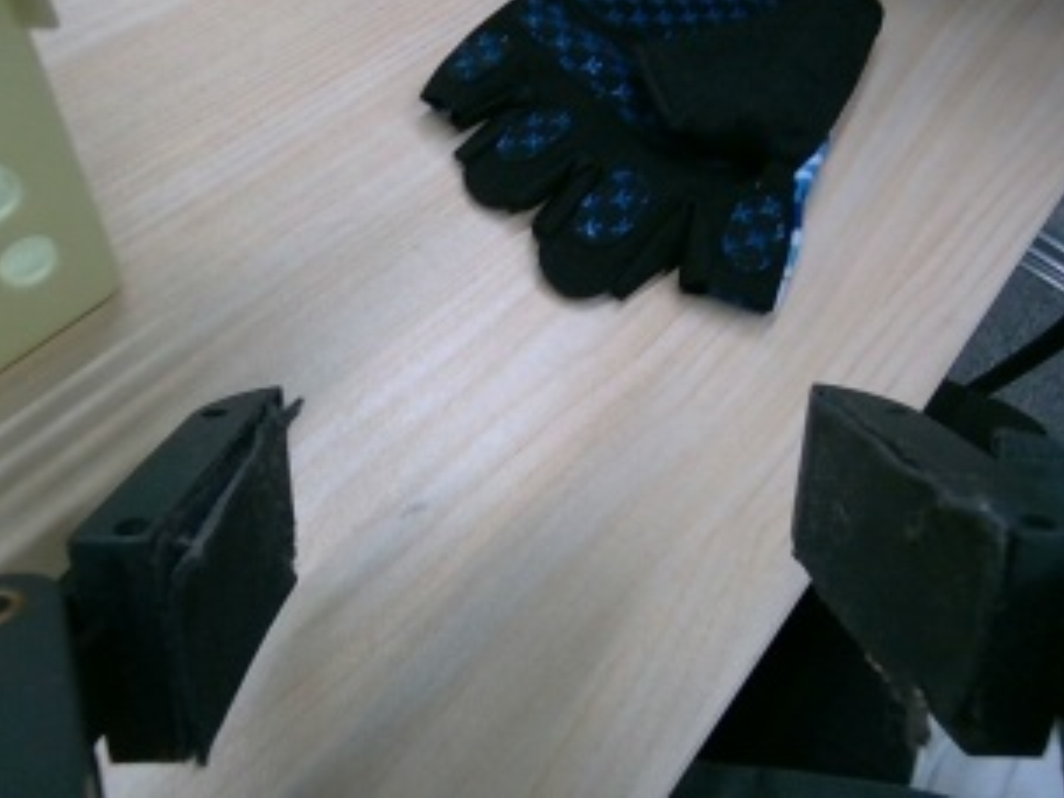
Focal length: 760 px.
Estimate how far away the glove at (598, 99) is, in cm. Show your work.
Actual size ≈ 8.3 cm
Opposite edges: (458, 48), (806, 177)
Size in the image = sqrt((806 - 458)^2 + (177 - 48)^2) = 371 px
Distance = focal length * actual size / size in the image = 760 * 8.3 / 371 = 17.0 cm
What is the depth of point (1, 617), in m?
0.061
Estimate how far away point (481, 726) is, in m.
0.115
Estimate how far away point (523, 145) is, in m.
0.165
